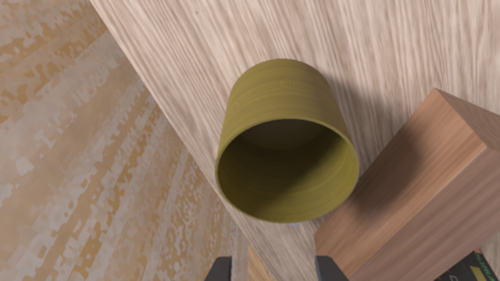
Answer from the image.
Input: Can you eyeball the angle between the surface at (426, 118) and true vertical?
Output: 0°
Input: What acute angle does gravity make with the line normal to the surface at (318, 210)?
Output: 89°
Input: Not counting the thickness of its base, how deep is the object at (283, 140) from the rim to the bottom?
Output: 8.3 centimeters
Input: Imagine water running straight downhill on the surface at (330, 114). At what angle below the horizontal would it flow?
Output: 90°
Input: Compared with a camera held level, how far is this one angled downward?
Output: 54°
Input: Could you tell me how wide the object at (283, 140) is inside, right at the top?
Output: 8.9 centimeters
